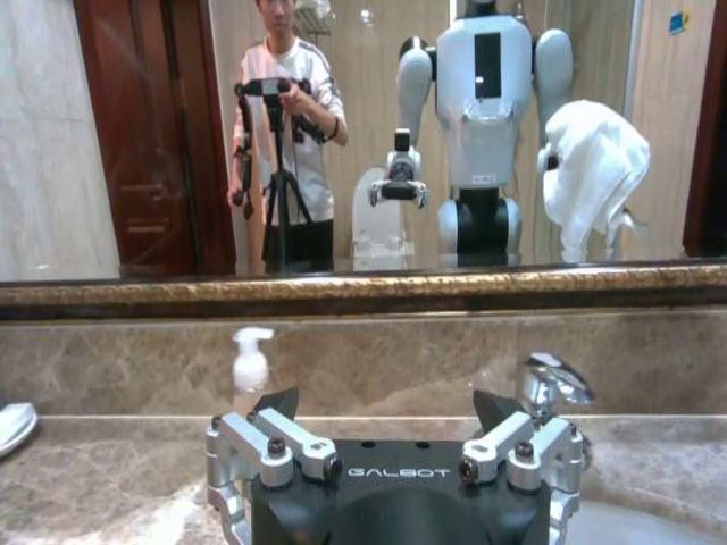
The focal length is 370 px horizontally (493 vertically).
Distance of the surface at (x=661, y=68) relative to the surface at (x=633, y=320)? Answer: Close to 173.1 cm.
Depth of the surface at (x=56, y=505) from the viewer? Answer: Its depth is about 47.1 cm.
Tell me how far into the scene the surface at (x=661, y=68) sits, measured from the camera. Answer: That's 171.8 cm.
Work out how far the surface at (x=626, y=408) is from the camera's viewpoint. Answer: Roughly 55.2 cm from the viewpoint.
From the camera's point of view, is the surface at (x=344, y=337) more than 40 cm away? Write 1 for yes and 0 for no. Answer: 1
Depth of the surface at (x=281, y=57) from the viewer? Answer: 162.4 cm.
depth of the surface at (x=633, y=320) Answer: Around 52.5 cm.
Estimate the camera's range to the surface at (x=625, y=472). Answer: Roughly 46.3 cm.
